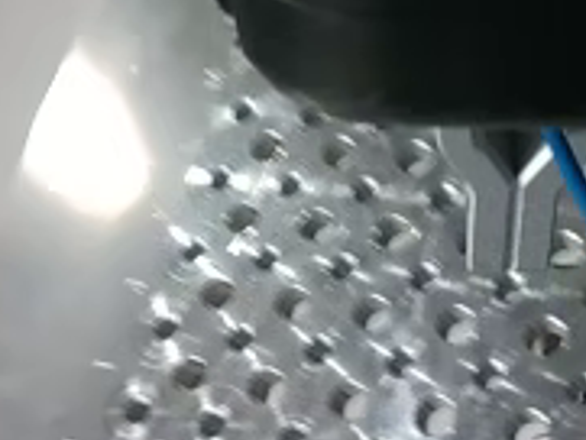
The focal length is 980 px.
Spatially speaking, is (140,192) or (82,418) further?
(140,192)

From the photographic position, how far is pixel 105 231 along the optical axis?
10.20 inches

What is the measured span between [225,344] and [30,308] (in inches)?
2.20

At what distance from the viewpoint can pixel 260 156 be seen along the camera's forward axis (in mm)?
251

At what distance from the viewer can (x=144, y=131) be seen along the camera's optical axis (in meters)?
0.268

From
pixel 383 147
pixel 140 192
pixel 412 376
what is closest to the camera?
pixel 412 376

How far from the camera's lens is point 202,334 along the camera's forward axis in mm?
235

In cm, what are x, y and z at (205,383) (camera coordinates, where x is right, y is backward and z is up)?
(-1.9, -23.0, -3.7)

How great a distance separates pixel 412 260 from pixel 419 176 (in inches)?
0.85

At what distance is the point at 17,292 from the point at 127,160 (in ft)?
0.140

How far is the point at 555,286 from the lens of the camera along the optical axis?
205 millimetres

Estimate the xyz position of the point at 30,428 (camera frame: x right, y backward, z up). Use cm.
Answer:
(-6.0, -24.3, -4.8)

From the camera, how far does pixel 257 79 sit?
26.1 cm

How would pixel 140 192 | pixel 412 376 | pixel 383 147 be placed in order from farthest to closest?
pixel 140 192 → pixel 383 147 → pixel 412 376

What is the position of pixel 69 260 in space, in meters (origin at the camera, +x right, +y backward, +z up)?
(-0.056, -0.260, -0.010)

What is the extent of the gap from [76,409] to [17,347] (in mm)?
25

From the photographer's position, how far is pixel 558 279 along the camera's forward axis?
20.6 centimetres

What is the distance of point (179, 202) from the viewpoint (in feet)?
0.834

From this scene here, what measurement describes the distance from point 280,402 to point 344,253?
37mm

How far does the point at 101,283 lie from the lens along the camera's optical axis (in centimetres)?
25.3

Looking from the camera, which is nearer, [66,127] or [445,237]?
[445,237]

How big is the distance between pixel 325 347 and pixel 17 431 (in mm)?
77

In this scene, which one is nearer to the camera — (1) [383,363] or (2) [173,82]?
(1) [383,363]
